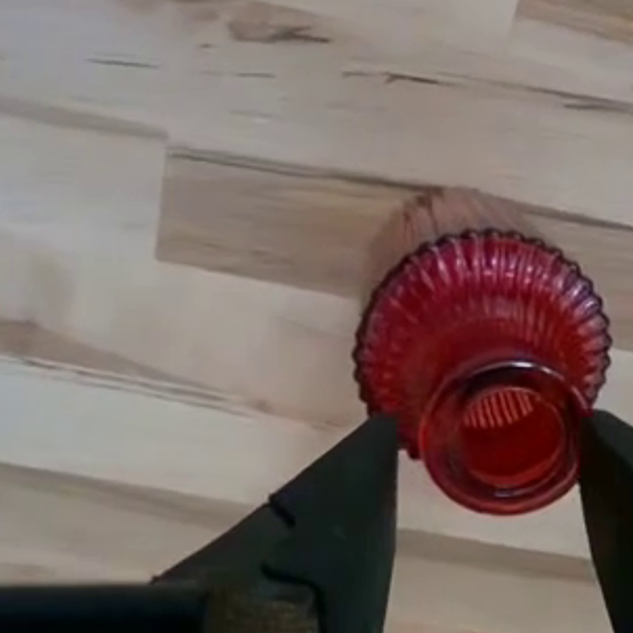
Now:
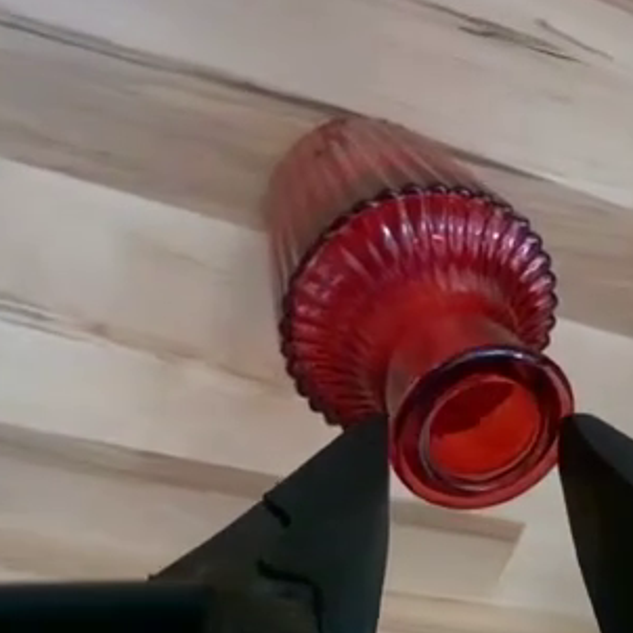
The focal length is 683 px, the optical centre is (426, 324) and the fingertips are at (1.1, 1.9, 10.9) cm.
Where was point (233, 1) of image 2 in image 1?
[363, 111]
